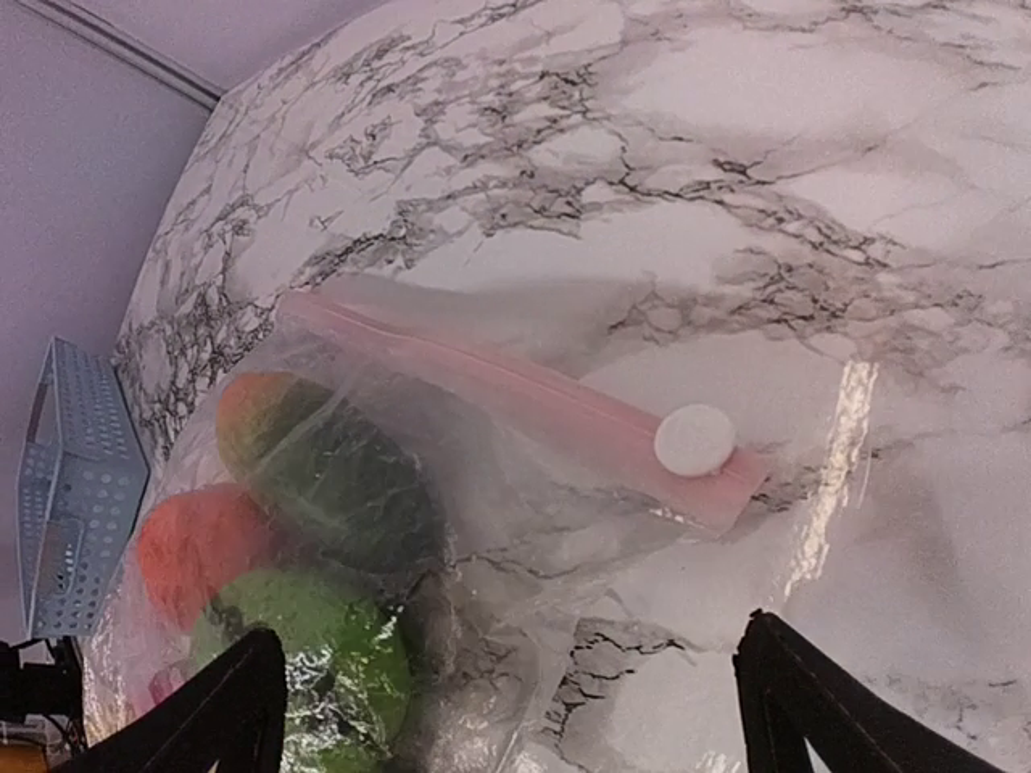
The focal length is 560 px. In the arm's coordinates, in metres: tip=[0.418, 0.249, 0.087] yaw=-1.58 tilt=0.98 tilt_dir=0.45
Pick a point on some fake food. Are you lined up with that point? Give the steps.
Fake food: pixel (322, 532)
Where the gripper would land if it went straight down: (640, 634)
Offset right in the image ≈ -0.099 m
Offset up in the image ≈ 0.034 m
Image right, in the arm's axes = (cos(yaw), sin(yaw)) = (cos(-1.58), sin(-1.58)) = (-0.009, -1.000)
Image up, in the arm's axes = (-sin(yaw), cos(yaw)) = (1.000, -0.009)
Move = offset right × image right + offset up × image up = -0.099 × (-0.009, -1.000) + 0.034 × (1.000, -0.009) = (0.035, 0.099) m
New position = tip + move = (0.418, 0.249) + (0.035, 0.099) = (0.453, 0.348) m
Distance to move = √(0.035² + 0.099²) = 0.105 m
Lined up (within 0.02 m)? 0.105 ≥ 0.02, so no
